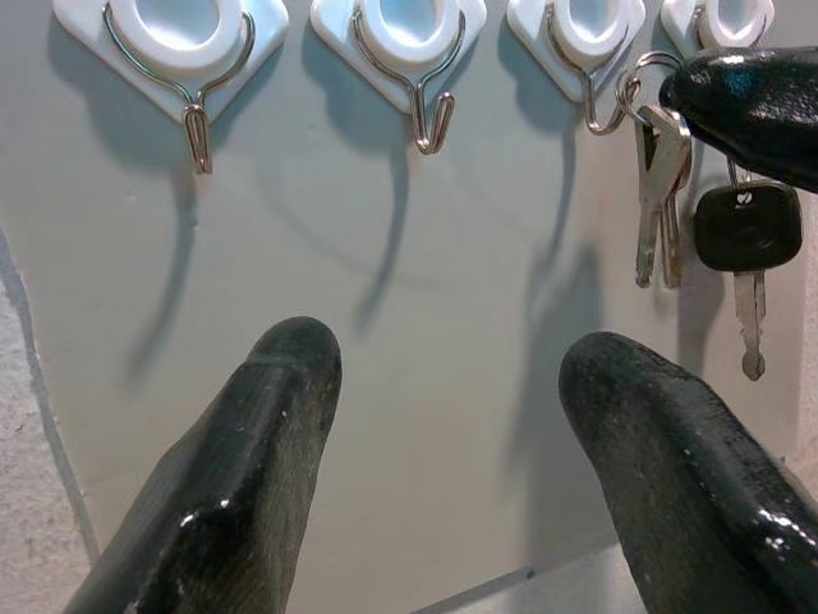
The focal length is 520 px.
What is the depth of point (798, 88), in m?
0.13
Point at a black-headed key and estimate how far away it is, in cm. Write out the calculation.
Position in the image: (748, 232)
Edge pixels: (748, 183), (748, 375)
Span in the image = 375 − 183 = 192 px
Actual span ≈ 8.0 cm
Depth = focal length × actual span ÷ span in the image = 520 × 8.0 ÷ 192 = 21.7 cm
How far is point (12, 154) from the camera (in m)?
0.12
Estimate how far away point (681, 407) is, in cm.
6.9
